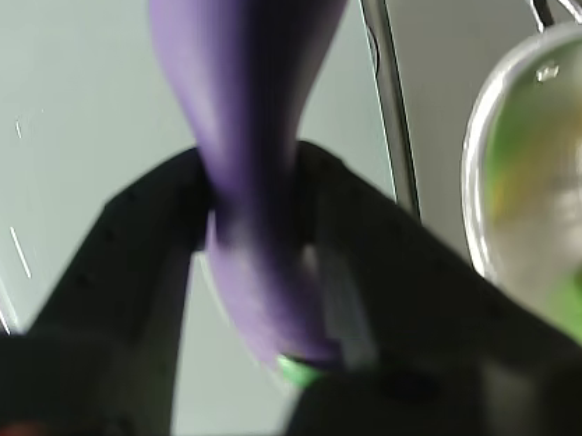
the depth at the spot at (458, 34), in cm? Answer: 41.6 centimeters
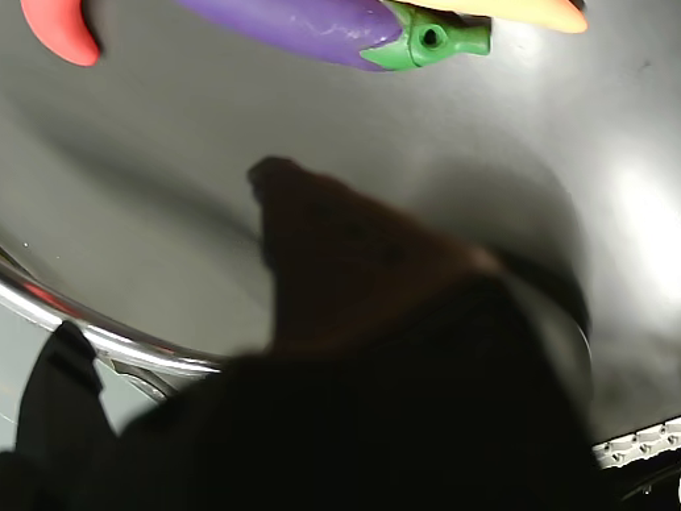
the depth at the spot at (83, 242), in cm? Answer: 42.4 centimeters
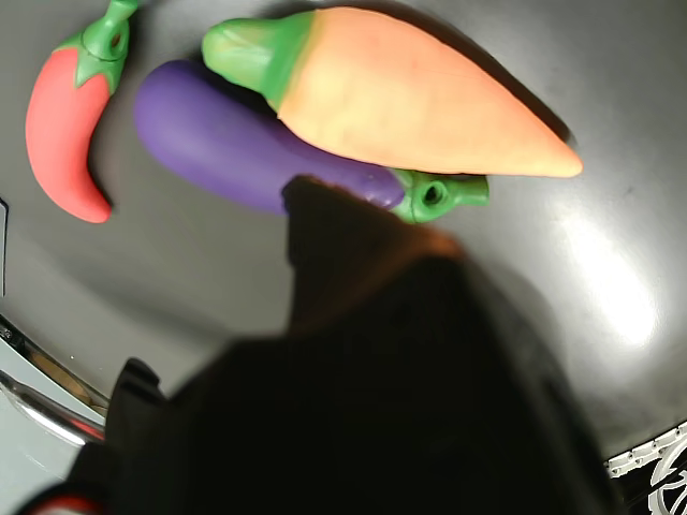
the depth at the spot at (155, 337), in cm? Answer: 33.9 centimeters
